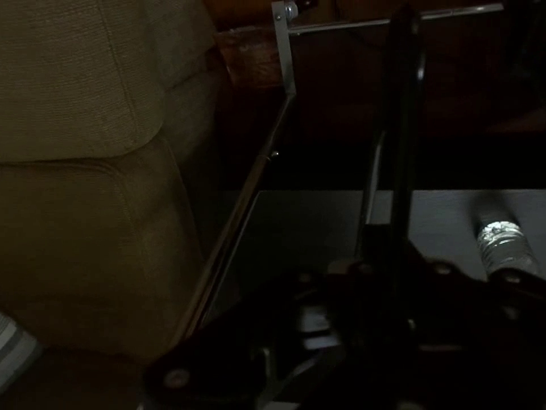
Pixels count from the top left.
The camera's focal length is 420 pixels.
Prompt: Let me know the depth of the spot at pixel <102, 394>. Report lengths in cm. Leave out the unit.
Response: 85.9

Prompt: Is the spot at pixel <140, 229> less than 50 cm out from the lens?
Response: No.

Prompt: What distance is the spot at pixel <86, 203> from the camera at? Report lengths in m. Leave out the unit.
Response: 0.672

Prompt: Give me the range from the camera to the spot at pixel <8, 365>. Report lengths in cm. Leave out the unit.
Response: 88.5

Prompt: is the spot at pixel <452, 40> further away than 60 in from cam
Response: No.

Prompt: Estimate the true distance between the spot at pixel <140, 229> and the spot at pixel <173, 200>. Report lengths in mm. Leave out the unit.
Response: 85

